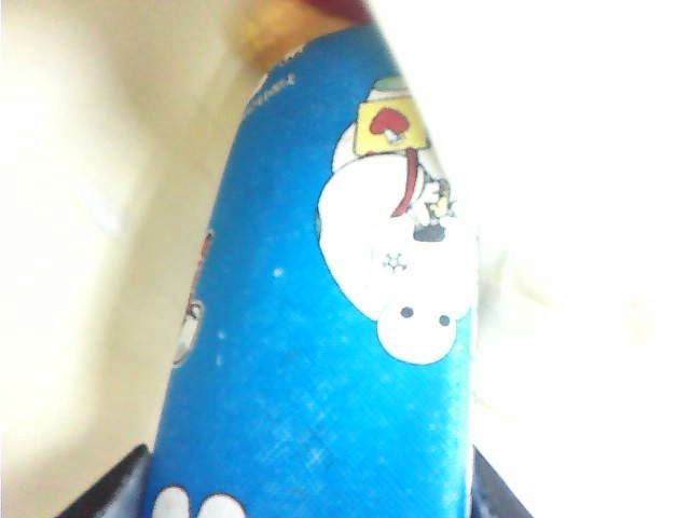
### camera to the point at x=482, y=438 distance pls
Roughly 18.8 cm

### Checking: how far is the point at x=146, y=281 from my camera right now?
Roughly 17.6 cm

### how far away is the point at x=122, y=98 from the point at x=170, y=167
Roughly 2.7 cm

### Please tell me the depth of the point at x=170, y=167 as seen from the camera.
Roughly 17.4 cm

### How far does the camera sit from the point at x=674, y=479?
Roughly 19.2 cm

